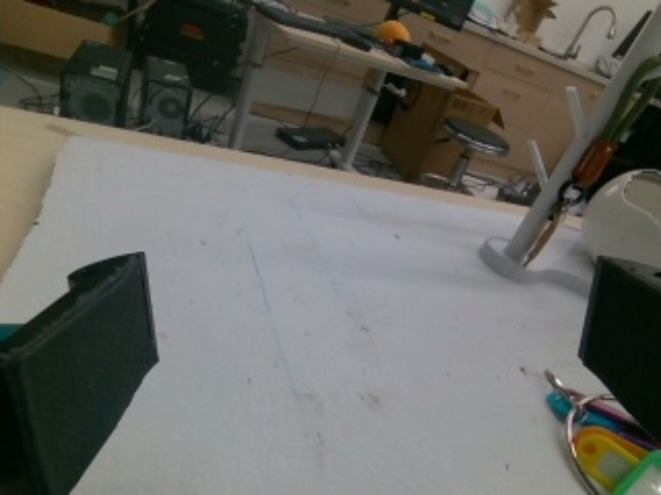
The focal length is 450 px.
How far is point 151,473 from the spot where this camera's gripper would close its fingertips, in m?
0.124

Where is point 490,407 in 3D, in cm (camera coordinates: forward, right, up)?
(26.4, 9.4, -9.4)

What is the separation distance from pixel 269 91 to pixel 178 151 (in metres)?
2.081

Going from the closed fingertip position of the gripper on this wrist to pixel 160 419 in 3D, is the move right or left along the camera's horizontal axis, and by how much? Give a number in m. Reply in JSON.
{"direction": "left", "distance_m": 0.080}

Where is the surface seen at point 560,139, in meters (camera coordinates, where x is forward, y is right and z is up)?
(2.968, 1.517, 0.716)

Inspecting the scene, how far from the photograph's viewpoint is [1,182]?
314 millimetres

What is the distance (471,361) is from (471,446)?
0.224ft

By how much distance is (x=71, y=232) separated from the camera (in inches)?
10.48

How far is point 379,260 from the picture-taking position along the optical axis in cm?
36.2

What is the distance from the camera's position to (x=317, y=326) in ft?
0.890

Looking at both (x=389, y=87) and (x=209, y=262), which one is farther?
(x=389, y=87)

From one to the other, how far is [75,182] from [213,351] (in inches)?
6.88

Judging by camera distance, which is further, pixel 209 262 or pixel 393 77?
pixel 393 77

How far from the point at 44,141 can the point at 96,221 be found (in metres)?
0.157

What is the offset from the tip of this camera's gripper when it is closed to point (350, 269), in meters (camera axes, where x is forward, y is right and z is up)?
(0.224, 0.007, -0.009)

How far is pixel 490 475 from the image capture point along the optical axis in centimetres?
22.3

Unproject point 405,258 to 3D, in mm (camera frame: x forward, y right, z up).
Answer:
(379, 63, -9)

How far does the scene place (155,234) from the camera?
0.293 meters

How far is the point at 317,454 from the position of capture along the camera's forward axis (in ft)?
0.658

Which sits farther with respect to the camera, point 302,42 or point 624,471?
point 302,42

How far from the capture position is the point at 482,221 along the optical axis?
0.514m

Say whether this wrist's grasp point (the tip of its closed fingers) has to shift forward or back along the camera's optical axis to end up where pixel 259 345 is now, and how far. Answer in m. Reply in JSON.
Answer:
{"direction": "forward", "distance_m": 0.129}

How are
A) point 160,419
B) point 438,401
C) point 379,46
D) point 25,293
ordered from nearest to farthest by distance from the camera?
point 160,419 < point 25,293 < point 438,401 < point 379,46

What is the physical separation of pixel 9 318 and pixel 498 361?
284mm

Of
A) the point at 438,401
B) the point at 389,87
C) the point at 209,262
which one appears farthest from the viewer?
the point at 389,87

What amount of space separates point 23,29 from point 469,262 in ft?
8.136

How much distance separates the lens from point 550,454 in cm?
24.8
